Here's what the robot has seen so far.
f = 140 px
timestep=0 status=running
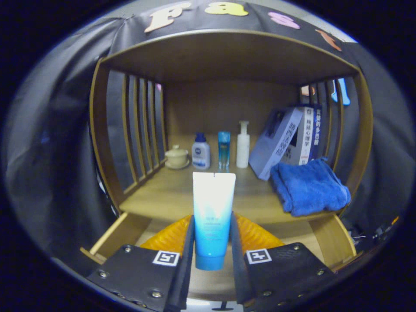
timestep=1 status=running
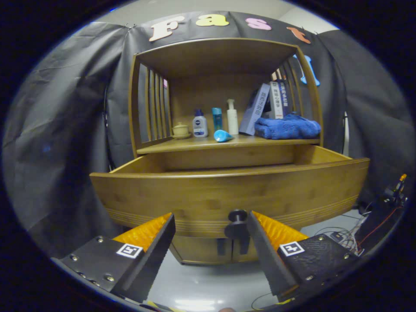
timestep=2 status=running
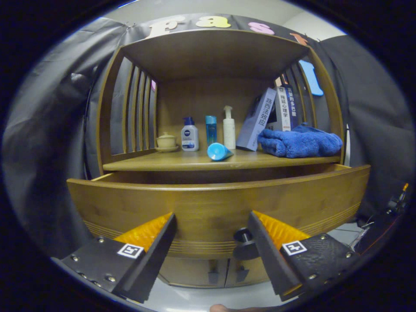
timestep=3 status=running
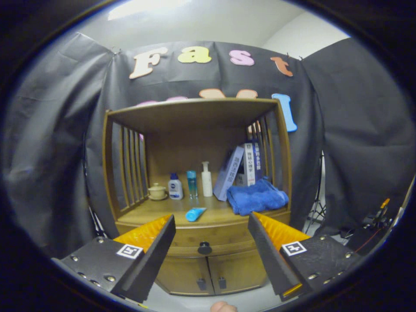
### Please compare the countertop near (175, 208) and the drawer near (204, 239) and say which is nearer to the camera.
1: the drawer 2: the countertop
1: the drawer

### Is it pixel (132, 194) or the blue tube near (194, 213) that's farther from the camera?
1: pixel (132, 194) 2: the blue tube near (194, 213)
1: pixel (132, 194)

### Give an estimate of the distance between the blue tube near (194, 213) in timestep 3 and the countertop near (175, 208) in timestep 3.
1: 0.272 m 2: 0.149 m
2: 0.149 m

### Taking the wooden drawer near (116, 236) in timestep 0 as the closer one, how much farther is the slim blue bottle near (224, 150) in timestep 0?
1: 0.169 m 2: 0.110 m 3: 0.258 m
3: 0.258 m

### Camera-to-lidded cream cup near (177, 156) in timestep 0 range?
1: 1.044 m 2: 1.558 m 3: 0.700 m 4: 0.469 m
4: 0.469 m

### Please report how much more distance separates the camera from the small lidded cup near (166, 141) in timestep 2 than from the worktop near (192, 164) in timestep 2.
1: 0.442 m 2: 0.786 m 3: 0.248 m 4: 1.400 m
3: 0.248 m

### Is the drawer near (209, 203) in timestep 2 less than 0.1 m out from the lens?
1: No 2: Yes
1: No

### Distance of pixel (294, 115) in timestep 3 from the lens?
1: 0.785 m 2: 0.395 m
1: 0.785 m

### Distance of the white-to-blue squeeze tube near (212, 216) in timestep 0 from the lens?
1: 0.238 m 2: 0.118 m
2: 0.118 m

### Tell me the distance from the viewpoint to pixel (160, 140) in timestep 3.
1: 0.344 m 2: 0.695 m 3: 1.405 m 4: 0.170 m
2: 0.695 m

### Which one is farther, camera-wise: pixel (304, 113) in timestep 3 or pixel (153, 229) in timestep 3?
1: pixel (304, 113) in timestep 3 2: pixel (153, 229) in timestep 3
1: pixel (304, 113) in timestep 3

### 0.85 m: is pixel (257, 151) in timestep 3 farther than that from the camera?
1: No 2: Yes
1: No

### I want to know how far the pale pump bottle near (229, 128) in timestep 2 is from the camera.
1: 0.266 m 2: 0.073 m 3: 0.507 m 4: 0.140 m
3: 0.507 m

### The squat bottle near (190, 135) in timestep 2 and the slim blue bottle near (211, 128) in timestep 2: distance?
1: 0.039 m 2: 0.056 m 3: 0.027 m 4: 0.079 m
4: 0.079 m

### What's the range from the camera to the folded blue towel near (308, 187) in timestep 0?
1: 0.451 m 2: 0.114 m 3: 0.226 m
3: 0.226 m

